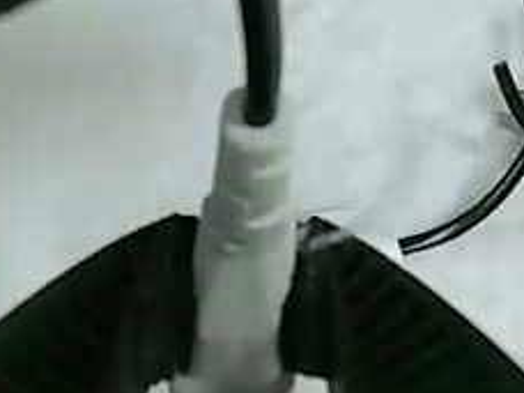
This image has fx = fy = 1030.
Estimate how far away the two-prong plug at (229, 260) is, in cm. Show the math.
Real size ~ 1.1 cm
Opposite edges: (194, 255), (292, 271)
Size in pixels = sqrt((292 - 194)**2 + (271 - 255)**2) = 99 px
Distance = focal length * real size / size in pixels = 1030 * 1.1 / 99 = 11.4 cm
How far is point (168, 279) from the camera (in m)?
0.115
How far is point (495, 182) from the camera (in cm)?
34.0
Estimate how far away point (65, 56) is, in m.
0.393
